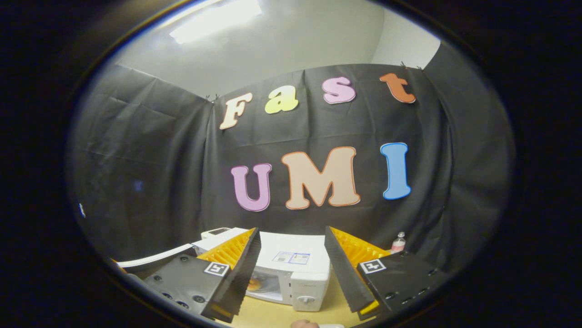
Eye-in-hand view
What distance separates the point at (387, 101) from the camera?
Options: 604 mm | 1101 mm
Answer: 604 mm
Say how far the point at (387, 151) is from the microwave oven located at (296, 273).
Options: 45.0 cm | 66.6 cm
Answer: 66.6 cm
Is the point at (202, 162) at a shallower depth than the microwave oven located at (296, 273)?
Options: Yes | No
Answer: No
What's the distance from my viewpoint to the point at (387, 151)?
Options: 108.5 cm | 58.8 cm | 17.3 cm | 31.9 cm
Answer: 58.8 cm
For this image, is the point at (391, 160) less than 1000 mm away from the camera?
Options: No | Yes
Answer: Yes
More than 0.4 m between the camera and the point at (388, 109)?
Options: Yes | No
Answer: Yes
